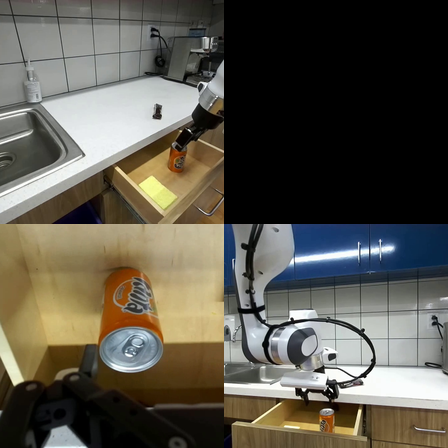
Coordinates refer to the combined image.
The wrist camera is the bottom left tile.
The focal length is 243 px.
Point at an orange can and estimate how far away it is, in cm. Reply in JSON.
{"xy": [131, 316], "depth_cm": 20.1}
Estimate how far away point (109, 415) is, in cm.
8.5
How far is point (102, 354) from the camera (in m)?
0.207
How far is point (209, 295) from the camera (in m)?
0.292
